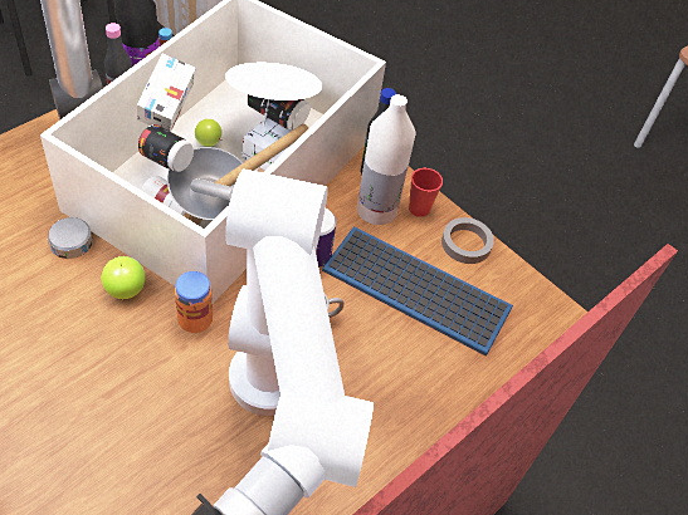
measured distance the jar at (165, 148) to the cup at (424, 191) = 0.53 meters
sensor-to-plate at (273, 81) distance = 1.75 meters
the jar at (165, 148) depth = 1.54 meters
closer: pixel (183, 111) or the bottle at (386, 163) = the bottle at (386, 163)
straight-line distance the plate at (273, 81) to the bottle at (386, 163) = 0.35 meters
